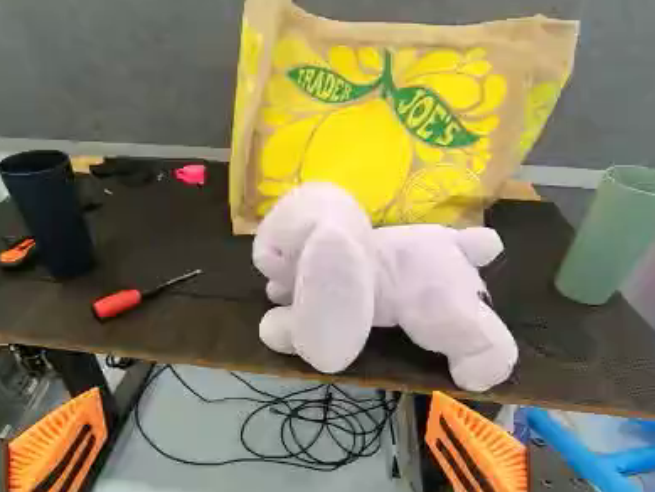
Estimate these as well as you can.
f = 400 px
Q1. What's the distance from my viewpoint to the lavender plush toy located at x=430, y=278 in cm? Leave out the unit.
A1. 43.0

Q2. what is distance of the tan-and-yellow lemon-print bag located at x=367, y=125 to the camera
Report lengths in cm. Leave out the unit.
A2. 67.7

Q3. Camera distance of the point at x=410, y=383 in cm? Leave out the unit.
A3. 46.6

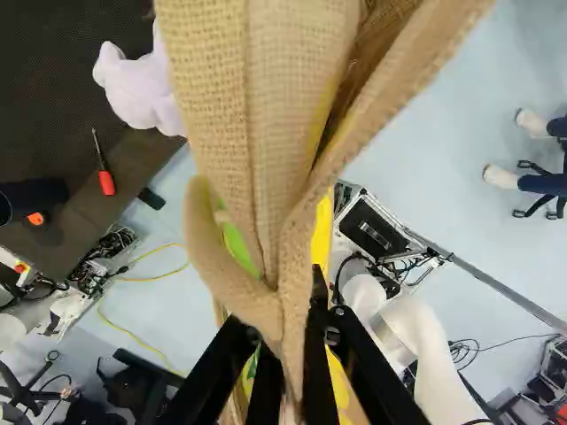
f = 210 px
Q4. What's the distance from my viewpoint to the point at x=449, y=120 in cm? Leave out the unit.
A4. 126.2

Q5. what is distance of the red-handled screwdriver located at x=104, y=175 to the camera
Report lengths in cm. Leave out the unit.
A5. 54.5

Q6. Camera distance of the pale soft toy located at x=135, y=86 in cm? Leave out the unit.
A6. 35.8

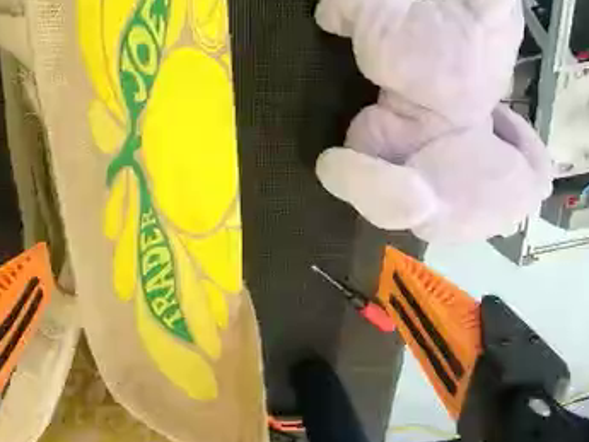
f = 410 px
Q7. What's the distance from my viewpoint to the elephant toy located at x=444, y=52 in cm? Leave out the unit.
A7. 37.0

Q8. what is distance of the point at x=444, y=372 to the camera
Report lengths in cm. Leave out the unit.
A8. 14.9

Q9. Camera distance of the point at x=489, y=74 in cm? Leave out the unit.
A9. 37.7

